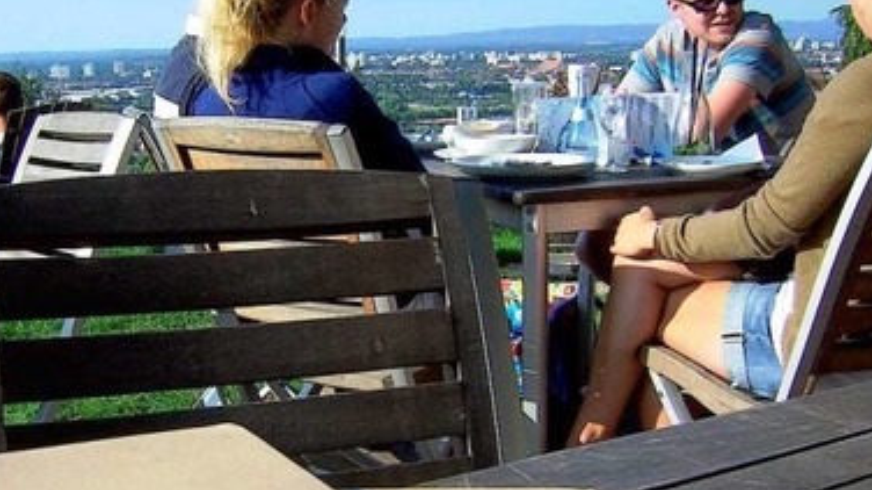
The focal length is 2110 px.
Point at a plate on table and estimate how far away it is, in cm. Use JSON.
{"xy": [525, 166], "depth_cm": 373.3}
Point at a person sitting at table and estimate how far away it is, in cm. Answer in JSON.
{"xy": [815, 173], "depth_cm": 329.9}
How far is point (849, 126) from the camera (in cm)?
325.4
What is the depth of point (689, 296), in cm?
370.3
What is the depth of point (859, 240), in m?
3.132
